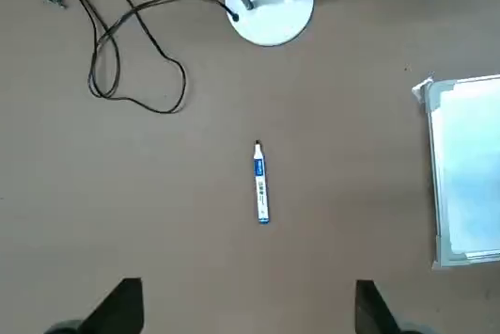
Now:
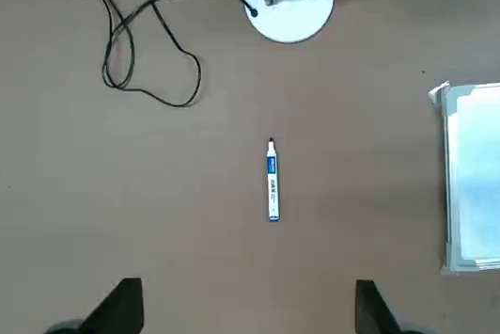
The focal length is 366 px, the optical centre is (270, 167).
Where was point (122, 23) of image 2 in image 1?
[107, 34]
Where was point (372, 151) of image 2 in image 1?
[358, 149]
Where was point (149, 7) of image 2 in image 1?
[133, 16]
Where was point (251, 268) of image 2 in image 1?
[243, 271]
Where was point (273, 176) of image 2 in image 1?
[261, 178]
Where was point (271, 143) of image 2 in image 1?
[257, 145]
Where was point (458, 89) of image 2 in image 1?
[440, 85]
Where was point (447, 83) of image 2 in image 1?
[430, 79]
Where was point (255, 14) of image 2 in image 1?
[236, 19]
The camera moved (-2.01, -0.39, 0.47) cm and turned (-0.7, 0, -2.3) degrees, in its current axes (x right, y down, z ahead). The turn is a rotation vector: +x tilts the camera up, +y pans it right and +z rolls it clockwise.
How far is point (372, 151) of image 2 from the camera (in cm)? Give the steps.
Match in image 1: (358, 149)
Lens distortion: small
Corrected for the turn = (358, 149) rotated by (0.7, 0, 2.3) degrees = (359, 148)
Disparity in x = 359 - 372 = -13 px
Pixels from centre = 359 - 270 = 89 px
Depth = (focal length · move right - pixels from centre · move ahead) / disparity = (366 · (-2.01) - 89 · 0.47) / (-13) = (-735.66 - 41.83) / (-13) = -777.49 / (-13) = 59.8 cm
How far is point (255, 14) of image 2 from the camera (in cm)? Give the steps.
Match in image 1: (236, 19)
Lens distortion: small
Corrected for the turn = (236, 19) rotated by (0.7, 0, 2.3) degrees = (242, 13)
Disparity in x = 242 - 255 = -13 px
Pixels from centre = 242 - 270 = -28 px
Depth = (focal length · move right - pixels from centre · move ahead) / disparity = (366 · (-2.01) - (-28) · 0.47) / (-13) = (-735.66 - (-13.16)) / (-13) = -722.5 / (-13) = 55.6 cm
